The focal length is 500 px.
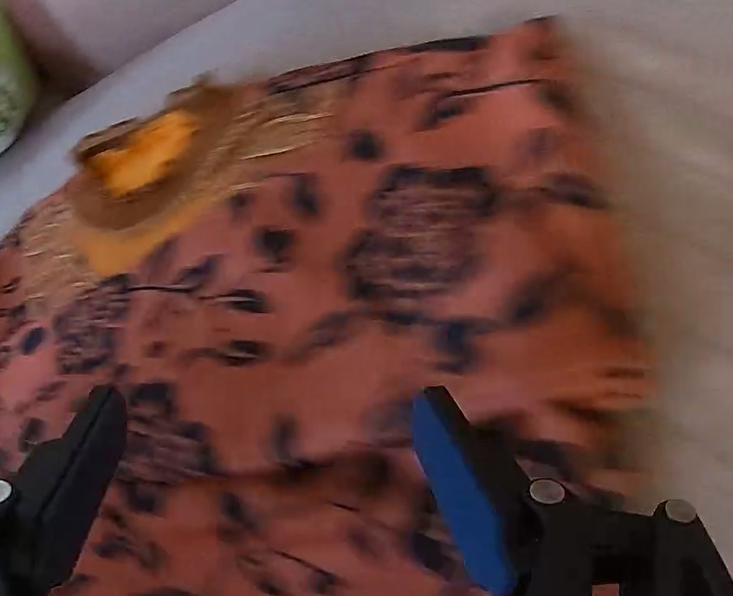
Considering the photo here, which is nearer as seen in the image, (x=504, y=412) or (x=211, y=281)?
(x=504, y=412)

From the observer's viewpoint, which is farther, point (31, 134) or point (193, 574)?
point (31, 134)

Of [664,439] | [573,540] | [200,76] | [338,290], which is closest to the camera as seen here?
[573,540]

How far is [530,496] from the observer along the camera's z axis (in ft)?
0.267

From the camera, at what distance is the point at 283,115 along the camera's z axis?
0.937 feet

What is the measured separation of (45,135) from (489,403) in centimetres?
53.0

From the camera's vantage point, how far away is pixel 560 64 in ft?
0.752

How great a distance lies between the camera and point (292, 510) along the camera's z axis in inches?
7.71

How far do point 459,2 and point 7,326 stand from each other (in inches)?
16.37

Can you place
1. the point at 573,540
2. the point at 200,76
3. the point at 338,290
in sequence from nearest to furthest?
the point at 573,540 → the point at 338,290 → the point at 200,76

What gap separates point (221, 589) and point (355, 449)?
87mm

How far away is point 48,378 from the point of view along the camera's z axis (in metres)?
0.271

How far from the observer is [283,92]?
0.298 meters

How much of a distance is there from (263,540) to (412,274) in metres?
0.128

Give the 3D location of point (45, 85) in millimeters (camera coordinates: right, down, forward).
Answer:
(-398, -268, 491)

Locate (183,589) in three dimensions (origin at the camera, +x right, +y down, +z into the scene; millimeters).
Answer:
(-74, 134, 186)

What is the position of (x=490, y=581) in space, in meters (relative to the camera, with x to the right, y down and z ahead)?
(0.023, 0.048, 0.074)

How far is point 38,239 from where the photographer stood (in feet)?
1.136

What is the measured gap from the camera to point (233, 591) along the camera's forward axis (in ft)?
0.591

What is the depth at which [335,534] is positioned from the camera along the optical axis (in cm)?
18.5

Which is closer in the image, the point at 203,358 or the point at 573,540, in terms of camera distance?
the point at 573,540

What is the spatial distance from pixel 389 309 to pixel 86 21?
0.514m

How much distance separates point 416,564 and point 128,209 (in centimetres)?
28.0
